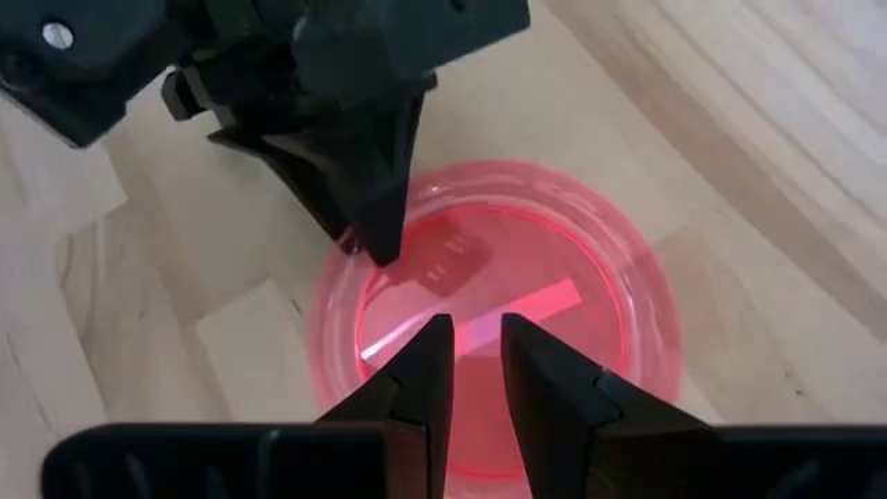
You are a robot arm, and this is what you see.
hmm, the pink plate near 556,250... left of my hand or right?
Right

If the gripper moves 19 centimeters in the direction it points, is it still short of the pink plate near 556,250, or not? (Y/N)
N

